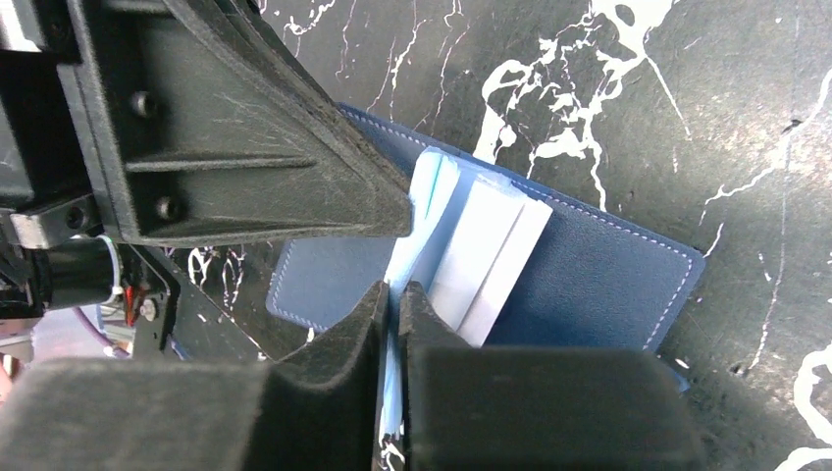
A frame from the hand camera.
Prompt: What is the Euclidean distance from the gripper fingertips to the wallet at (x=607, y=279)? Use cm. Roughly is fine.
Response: 8

